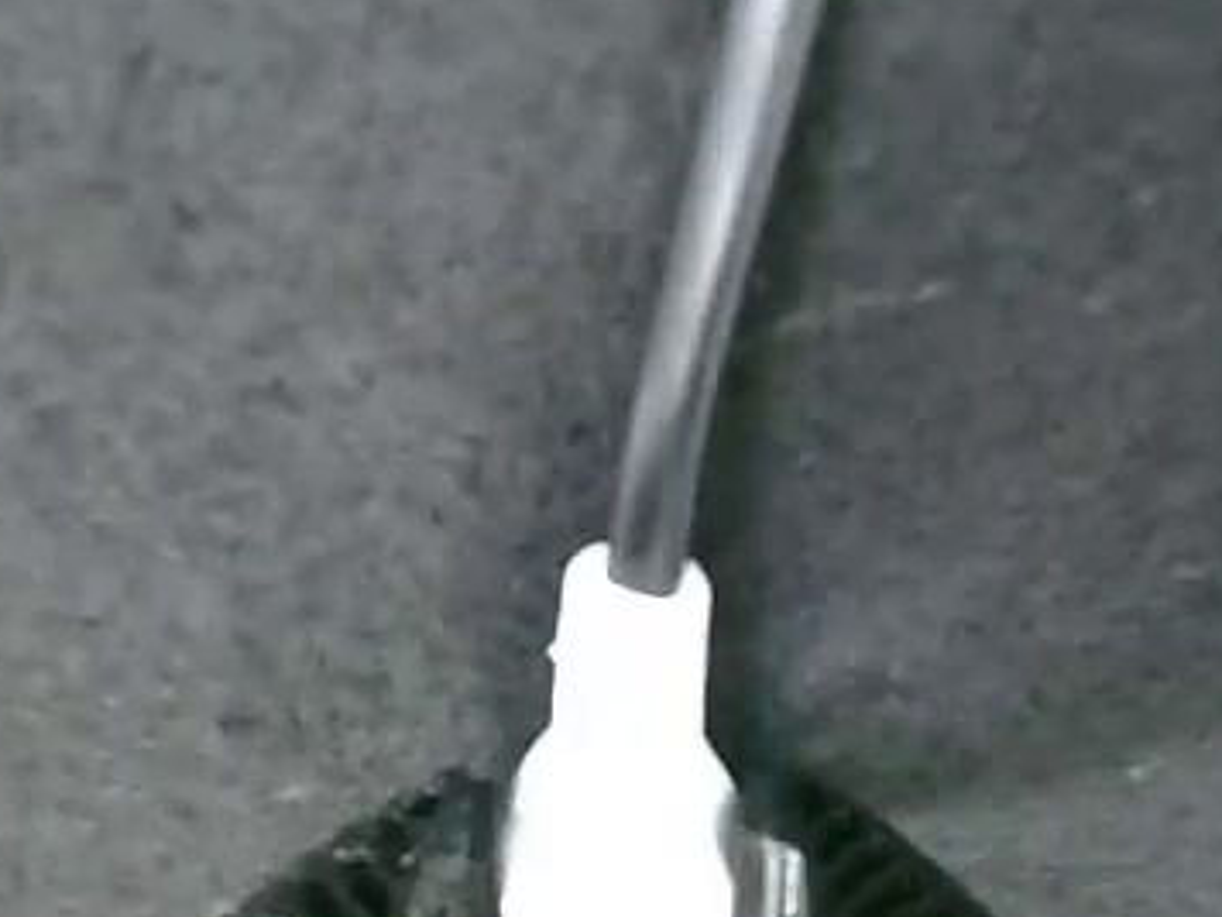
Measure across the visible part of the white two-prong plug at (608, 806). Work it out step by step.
Real span ≈ 1.7 cm
Opposite edges: (510, 813), (732, 798)
Span in the image = √((732 − 510)² + (813 − 798)²) = 223 px
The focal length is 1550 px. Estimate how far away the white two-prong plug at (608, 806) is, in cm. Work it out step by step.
Depth = focal length × real span / span in the image = 1550 × 1.7 / 223 = 11.8 cm
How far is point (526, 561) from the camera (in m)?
0.109
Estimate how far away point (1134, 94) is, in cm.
8.4
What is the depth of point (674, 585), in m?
0.104
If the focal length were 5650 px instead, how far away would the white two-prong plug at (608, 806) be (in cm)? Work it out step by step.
Depth = focal length × real span / span in the image = 5650 × 1.7 / 223 = 43.1 cm
